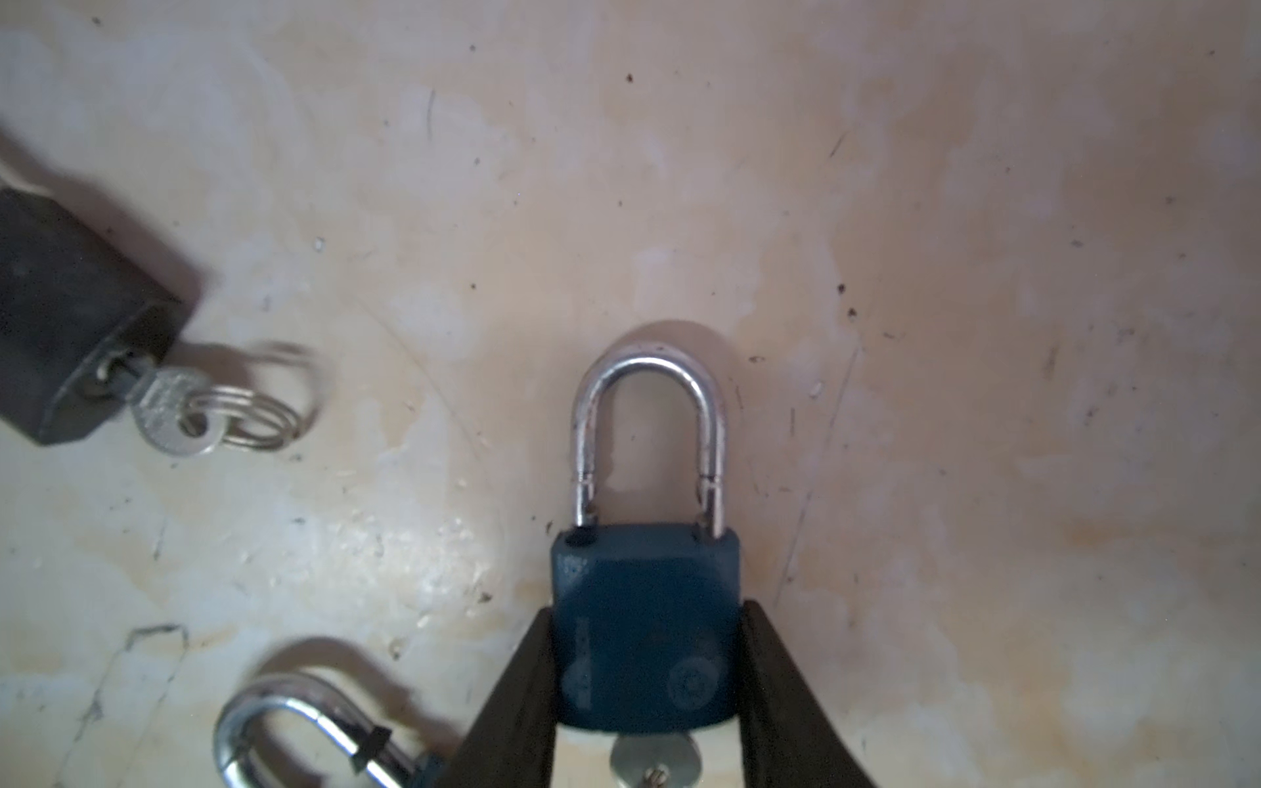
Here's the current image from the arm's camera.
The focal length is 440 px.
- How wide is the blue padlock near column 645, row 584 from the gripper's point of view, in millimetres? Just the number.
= 36
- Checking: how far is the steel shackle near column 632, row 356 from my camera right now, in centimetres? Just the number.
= 8.9
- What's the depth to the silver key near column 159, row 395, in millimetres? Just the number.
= 83
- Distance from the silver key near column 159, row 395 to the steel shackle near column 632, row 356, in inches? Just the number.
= 3.5
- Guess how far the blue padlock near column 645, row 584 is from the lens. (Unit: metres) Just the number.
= 0.081
